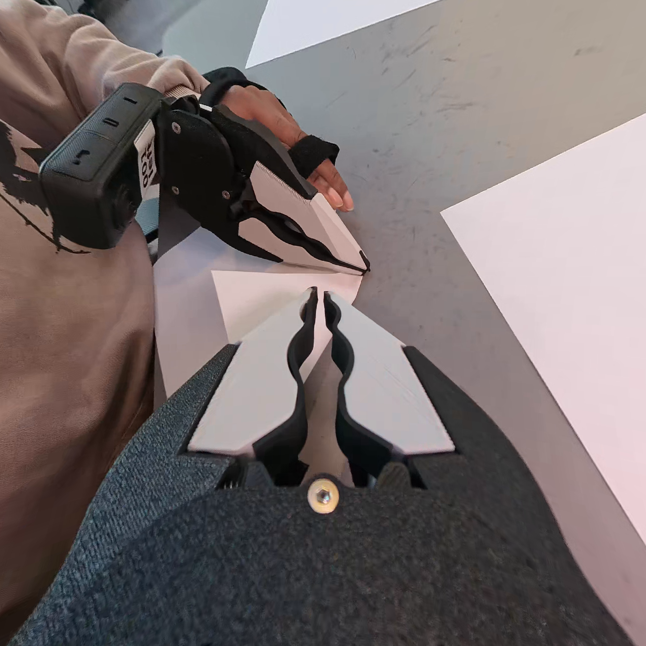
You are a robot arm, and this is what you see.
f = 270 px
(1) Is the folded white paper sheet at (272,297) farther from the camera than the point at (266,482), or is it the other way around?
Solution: the folded white paper sheet at (272,297)
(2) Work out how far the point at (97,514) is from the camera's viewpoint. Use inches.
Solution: 2.1 inches
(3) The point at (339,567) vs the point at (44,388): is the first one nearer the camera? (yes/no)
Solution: yes
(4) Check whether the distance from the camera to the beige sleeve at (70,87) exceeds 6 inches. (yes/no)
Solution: yes
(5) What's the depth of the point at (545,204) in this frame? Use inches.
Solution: 7.0 inches
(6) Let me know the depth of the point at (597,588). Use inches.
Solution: 4.9 inches
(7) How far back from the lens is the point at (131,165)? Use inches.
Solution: 5.8 inches
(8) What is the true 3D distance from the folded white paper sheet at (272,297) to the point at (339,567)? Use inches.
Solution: 5.7 inches
